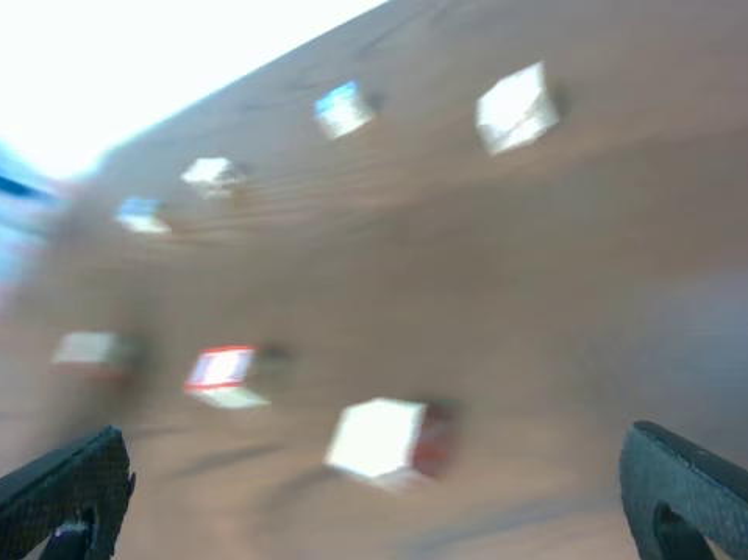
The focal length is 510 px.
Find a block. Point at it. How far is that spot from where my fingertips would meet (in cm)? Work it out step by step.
Where the fingertips would meet: at (365, 464), depth: about 9.5 cm
Block: at (516, 108), depth: about 31.1 cm
Forward = object depth - fingertip depth = 31.1 - 9.5 = 21.6 cm
Right of the fingertips: about 9.2 cm
Down from the fingertips: about -14.0 cm
Distance = sqrt(forward^2 + right^2 + down^2) = sqrt(21.6^2 + 9.2^2 + (-14.0)^2) = 27.3 cm
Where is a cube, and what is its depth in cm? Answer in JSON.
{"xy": [391, 445], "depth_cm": 22.6}
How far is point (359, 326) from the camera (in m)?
0.319
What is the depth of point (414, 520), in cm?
23.1
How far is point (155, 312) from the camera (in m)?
0.489
